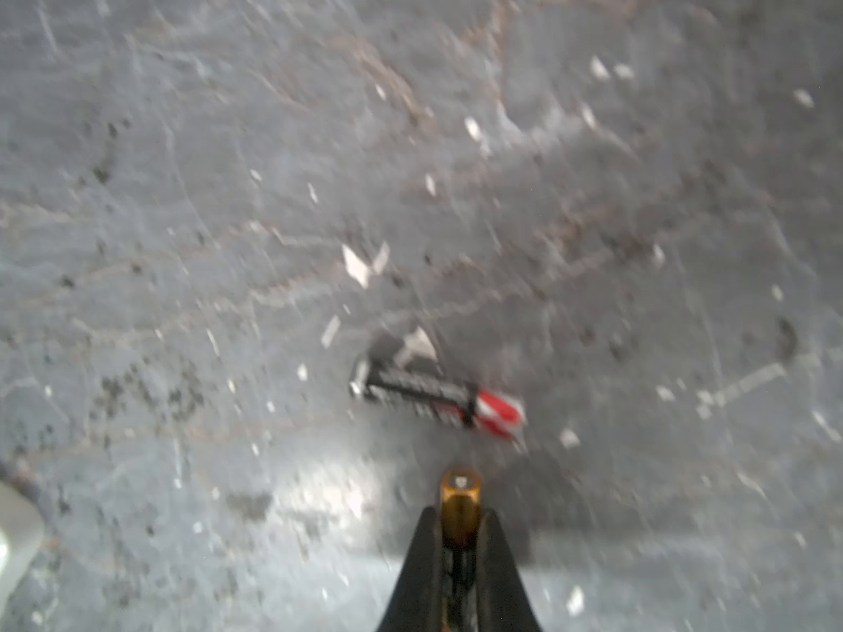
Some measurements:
> Could you tell me how long the red-ended battery is in the real world, in centimetres? A rough figure will do. Return JSON.
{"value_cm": 5}
> Depth reading at the red-ended battery, in centimetres? A rough figure will do. Return JSON.
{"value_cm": 9}
